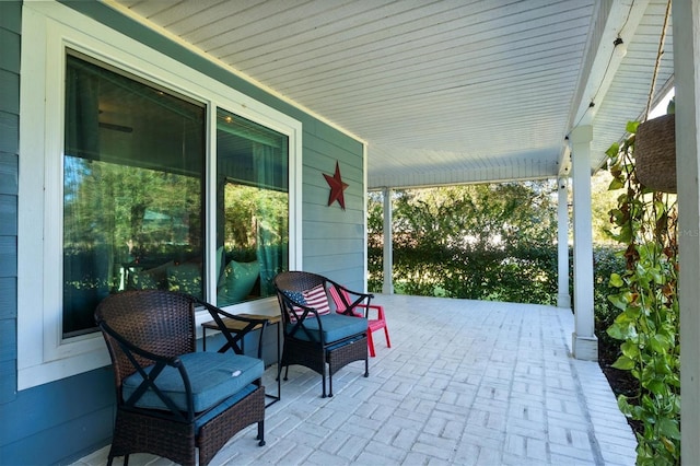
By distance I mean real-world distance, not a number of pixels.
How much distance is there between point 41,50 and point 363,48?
184cm

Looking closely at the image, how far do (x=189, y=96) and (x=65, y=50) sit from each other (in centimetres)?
81

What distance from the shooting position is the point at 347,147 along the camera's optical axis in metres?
4.75

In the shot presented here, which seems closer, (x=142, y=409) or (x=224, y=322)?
(x=142, y=409)

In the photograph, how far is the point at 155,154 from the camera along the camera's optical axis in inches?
96.0

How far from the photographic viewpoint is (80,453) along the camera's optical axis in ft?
6.49

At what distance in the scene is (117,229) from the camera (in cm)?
219

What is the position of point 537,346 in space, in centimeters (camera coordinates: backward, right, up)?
(-412, 213, -129)

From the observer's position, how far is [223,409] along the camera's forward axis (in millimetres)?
1788

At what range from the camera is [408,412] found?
98.7 inches

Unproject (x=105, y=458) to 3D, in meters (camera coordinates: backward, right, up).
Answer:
(-1.98, -1.34, -1.24)

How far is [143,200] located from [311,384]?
1906 millimetres

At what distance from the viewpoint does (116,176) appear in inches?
86.6

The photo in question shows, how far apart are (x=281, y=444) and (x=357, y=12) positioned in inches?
102

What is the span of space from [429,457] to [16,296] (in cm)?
224

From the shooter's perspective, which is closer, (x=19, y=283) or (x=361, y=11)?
(x=19, y=283)

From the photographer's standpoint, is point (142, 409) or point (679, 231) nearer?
point (679, 231)

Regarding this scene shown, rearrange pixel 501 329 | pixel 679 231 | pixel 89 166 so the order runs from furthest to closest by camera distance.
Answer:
pixel 501 329
pixel 89 166
pixel 679 231

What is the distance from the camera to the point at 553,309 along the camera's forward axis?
645cm

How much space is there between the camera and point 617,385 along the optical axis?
314cm

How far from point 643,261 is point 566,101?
2.71 m

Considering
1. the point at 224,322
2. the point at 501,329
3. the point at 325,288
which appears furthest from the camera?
the point at 501,329

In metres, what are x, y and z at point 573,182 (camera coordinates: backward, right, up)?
(-3.72, 2.30, 0.52)
